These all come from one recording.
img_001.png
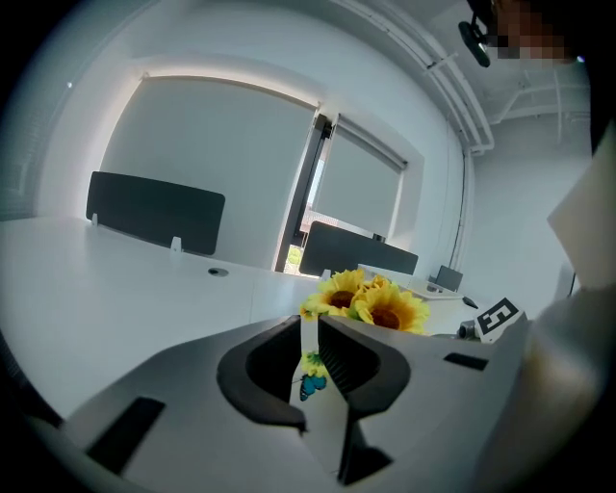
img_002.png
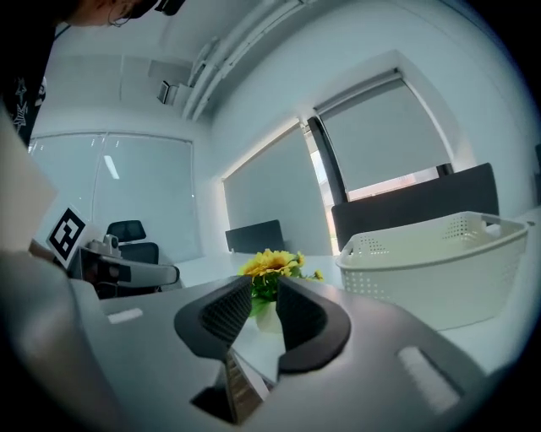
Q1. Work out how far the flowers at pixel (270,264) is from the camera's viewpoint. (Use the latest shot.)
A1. 25.4 cm

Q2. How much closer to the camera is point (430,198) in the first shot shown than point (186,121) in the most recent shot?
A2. 50.7 cm

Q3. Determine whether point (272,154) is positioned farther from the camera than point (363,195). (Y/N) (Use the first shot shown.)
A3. N

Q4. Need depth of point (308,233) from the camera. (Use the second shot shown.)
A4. 87.2 cm

